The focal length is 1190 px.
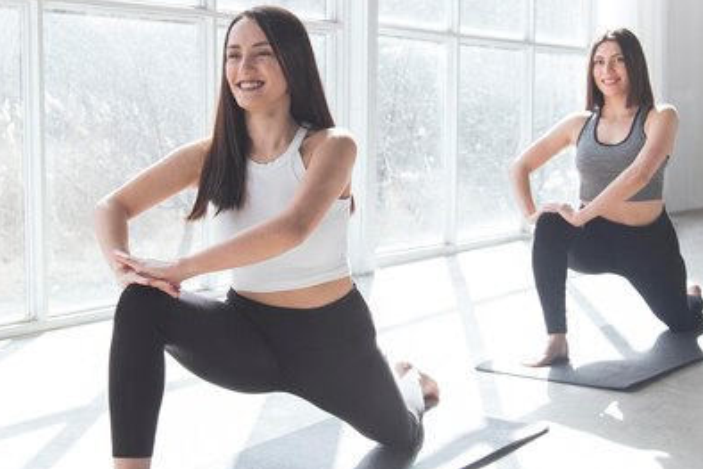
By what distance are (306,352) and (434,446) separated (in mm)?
467

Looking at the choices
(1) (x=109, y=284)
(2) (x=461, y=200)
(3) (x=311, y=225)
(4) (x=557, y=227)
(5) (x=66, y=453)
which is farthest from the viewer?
(2) (x=461, y=200)

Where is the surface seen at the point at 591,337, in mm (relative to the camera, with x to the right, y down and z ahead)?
(787, 340, 3917)

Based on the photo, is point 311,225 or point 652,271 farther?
point 652,271

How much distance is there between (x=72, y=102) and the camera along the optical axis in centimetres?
417

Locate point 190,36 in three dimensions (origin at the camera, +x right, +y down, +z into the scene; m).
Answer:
(-0.63, -0.77, 4.63)

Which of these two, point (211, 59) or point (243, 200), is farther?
point (211, 59)

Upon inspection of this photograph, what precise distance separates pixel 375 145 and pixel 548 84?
224cm

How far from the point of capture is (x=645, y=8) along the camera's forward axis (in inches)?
304

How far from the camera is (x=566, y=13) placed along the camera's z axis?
7.57 m

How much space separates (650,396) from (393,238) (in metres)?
2.88

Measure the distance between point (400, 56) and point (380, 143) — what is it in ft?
1.55

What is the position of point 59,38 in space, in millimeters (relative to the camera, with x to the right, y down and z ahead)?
(-1006, -677, 4102)

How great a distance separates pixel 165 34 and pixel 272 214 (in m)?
2.46

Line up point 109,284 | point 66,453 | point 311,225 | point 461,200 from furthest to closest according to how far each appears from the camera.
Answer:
point 461,200, point 109,284, point 66,453, point 311,225

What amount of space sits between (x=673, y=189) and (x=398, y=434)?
20.0ft

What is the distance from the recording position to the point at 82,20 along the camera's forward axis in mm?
4177

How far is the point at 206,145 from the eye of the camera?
234cm

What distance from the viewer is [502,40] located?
6717 millimetres

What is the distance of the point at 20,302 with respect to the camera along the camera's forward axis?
4046 millimetres

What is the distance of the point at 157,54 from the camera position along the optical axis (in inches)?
177

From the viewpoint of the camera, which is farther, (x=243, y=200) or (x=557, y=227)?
(x=557, y=227)

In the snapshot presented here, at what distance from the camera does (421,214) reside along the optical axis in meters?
6.12
